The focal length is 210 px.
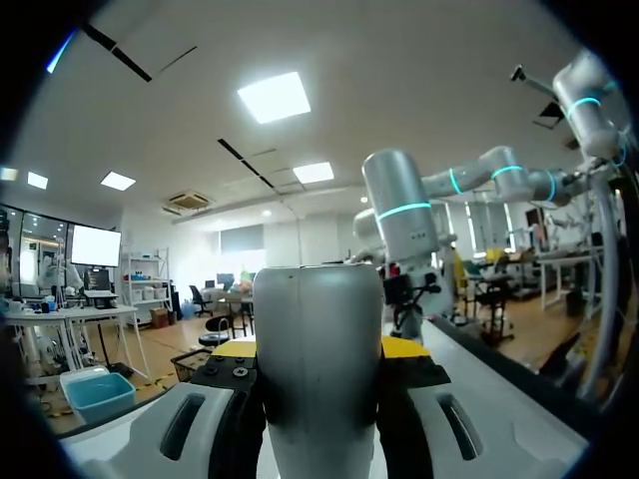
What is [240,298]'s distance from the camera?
2.107 m

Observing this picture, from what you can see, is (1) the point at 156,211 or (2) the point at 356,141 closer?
(2) the point at 356,141

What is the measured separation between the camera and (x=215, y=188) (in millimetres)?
3424

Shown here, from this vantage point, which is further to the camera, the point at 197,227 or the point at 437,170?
the point at 197,227

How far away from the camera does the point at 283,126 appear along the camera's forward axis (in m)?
2.148

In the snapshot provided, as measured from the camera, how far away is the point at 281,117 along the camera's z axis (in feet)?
6.255

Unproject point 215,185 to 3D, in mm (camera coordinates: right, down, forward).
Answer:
(-1952, -1108, 3311)

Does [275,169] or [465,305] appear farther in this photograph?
[275,169]

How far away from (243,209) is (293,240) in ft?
4.802

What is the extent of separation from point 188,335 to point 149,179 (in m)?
2.716

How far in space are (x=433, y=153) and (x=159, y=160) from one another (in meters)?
4.141

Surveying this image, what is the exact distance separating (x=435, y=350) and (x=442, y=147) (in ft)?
10.723

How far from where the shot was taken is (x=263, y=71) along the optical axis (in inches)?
50.99

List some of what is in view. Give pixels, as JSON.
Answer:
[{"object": "probe", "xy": [319, 370]}]

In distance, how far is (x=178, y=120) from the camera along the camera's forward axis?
1.561 metres

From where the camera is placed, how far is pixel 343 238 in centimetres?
512.8

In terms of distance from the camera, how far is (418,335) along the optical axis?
0.274 metres

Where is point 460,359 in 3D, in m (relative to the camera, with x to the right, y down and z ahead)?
(0.286, 0.237, 0.329)
